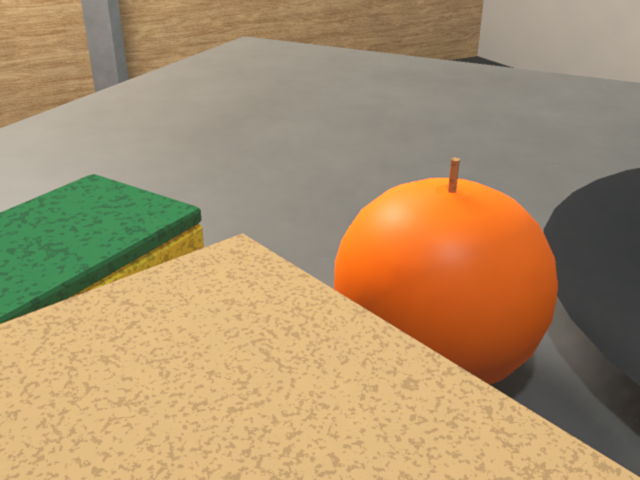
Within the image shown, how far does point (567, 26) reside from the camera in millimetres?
2856

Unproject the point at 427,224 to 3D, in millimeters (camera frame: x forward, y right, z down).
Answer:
(192, 30, -4)

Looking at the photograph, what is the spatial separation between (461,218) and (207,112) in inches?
12.11

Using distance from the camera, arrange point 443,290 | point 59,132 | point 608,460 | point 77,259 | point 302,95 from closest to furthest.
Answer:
1. point 608,460
2. point 443,290
3. point 77,259
4. point 59,132
5. point 302,95

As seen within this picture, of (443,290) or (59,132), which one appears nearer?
(443,290)

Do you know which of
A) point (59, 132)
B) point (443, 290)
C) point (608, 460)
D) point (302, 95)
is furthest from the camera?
point (302, 95)

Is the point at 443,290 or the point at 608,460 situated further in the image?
the point at 443,290

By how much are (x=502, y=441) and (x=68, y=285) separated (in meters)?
0.13

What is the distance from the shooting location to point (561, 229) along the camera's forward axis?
281mm

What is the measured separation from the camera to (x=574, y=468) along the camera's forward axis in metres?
0.14

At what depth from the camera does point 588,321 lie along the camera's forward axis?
224 mm

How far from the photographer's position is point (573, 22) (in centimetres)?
282.5

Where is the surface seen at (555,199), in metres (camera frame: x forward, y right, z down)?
(0.348, 0.119, -0.020)

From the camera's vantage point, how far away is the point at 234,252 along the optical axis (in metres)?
0.21

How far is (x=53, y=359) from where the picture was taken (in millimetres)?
164

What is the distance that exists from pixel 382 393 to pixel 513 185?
9.26 inches

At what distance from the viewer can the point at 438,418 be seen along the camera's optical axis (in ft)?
0.48

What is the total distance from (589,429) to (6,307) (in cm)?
17.4

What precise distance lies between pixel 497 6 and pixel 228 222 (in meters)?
3.16

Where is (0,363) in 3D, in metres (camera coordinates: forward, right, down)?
(0.162, -0.075, 0.029)

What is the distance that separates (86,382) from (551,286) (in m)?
0.13

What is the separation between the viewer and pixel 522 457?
138 mm
